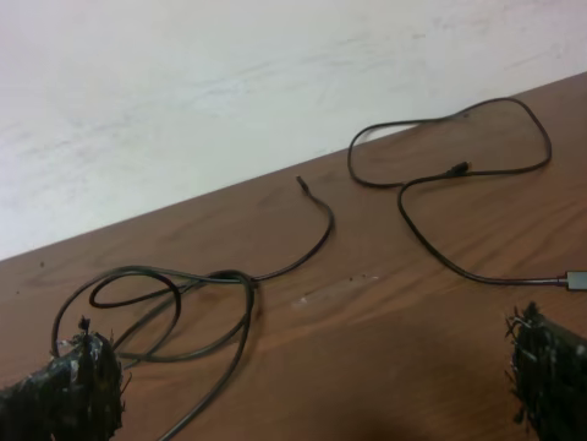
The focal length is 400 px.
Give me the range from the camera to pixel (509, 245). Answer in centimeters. 34.4 cm.
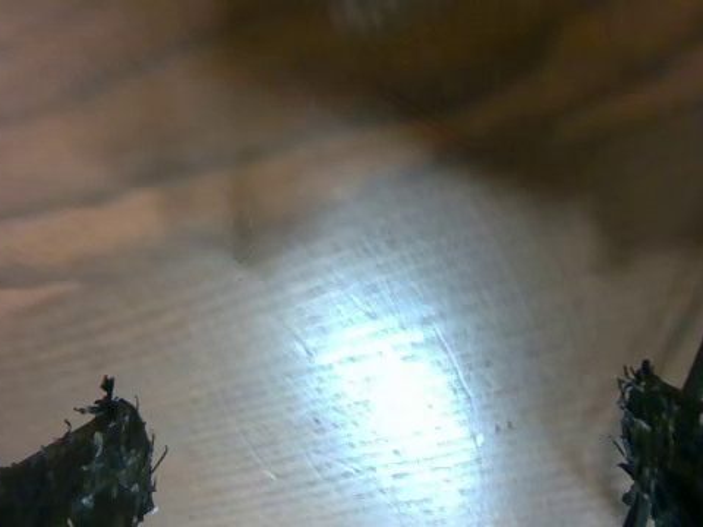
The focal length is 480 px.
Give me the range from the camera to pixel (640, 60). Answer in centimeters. 10.5 cm.
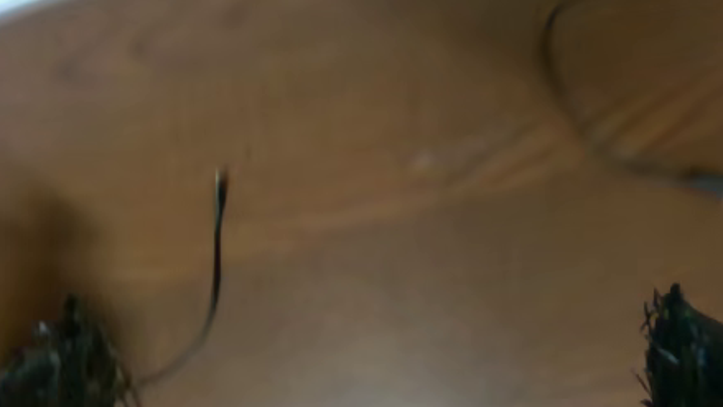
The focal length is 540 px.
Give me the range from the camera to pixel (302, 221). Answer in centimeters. 48.4 cm.
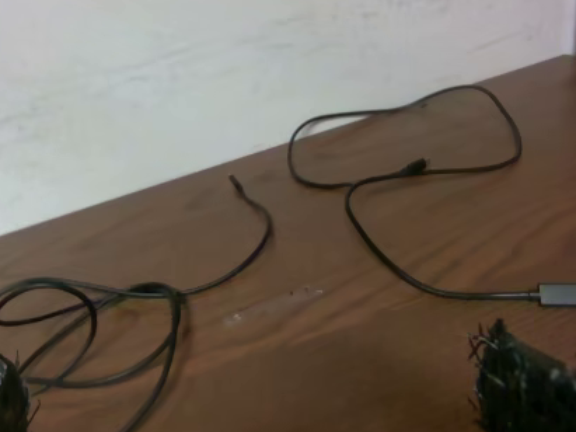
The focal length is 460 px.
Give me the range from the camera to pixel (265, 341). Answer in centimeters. 33.0 cm.
